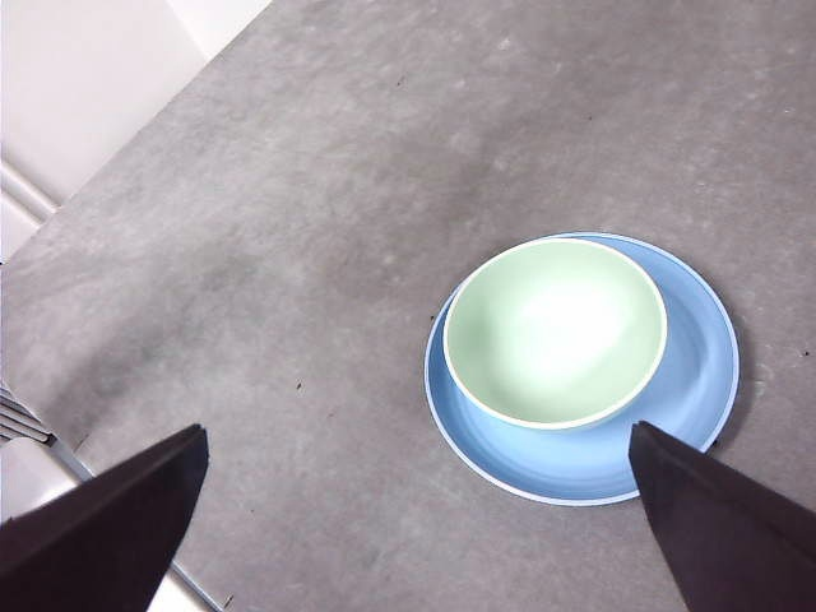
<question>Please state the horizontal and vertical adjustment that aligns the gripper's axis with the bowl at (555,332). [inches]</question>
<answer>4.0 in right, 4.0 in down.</answer>
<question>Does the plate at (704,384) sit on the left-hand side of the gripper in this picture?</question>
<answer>No.</answer>
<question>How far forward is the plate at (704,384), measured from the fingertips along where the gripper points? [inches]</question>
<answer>Approximately 8.6 in.</answer>
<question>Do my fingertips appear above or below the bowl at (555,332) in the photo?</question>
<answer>Below.</answer>
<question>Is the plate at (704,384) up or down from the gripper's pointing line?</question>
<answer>Down.</answer>
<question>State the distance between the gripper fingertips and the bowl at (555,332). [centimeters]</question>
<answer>Approximately 31.7 cm.</answer>
